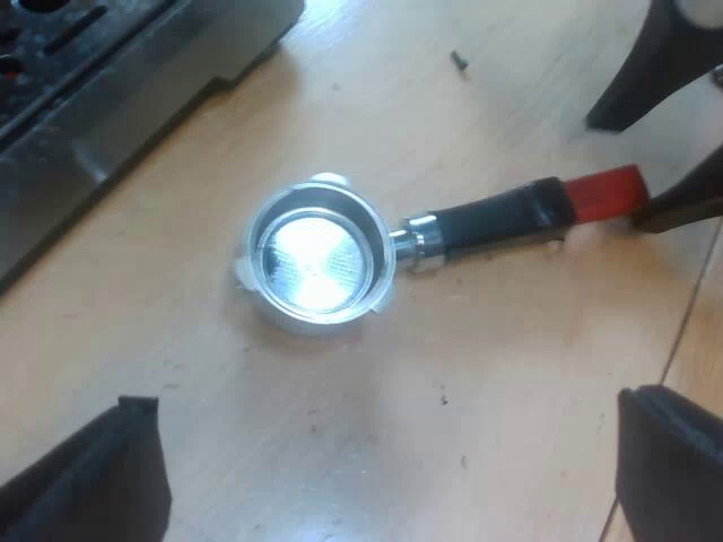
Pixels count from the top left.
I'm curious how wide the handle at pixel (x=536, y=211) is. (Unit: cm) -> 2.3
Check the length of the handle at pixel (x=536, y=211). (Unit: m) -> 0.064
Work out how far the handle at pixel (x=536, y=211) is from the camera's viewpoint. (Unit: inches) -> 12.4
